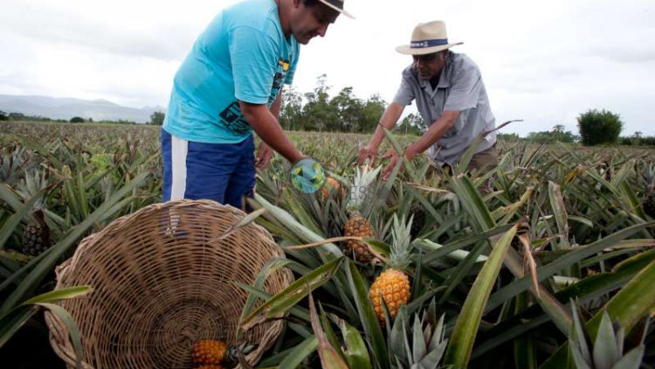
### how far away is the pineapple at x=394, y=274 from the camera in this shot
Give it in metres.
Approximately 0.983 m

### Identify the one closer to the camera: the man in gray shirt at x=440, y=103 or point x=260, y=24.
Point x=260, y=24

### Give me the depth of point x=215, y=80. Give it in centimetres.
Approximately 158.9 cm

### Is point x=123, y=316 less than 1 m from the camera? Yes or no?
No

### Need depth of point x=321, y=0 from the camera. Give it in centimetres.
Approximately 140.5 cm

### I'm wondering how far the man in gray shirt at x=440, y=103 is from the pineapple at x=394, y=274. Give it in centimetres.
Approximately 171.9 cm

